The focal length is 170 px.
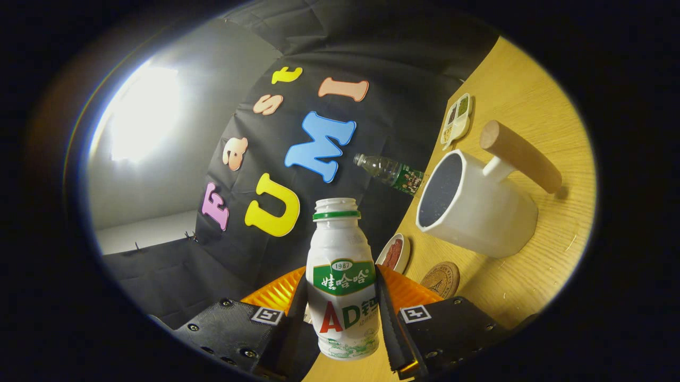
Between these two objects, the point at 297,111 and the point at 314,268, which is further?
the point at 297,111

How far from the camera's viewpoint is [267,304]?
0.245 ft

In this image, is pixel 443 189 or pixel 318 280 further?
pixel 443 189

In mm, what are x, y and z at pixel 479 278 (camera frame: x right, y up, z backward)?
(157, -108, -136)

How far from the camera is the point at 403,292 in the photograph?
0.297 feet

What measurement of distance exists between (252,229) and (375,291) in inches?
37.11

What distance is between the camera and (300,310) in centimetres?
8.5

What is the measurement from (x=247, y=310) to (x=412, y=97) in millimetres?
987

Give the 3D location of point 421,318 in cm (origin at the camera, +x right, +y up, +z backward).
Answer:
(3.5, -6.5, -5.6)

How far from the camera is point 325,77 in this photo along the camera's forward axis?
77.2 centimetres

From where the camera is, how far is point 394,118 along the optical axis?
2.387ft

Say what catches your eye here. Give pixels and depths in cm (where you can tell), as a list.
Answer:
- tabletop (531,95)
- small white juice bottle (343,276): 10.2 cm
- clear water bottle (392,172)
- divided tray (457,120): 37.9 cm
- small dish (394,253): 41.2 cm

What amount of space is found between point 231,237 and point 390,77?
1419 millimetres

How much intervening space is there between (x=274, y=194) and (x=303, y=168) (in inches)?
8.40

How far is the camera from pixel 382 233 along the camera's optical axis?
750 millimetres

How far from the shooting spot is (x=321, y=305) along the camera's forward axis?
0.098 metres

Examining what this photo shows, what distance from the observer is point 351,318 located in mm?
93

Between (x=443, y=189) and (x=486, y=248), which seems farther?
(x=443, y=189)
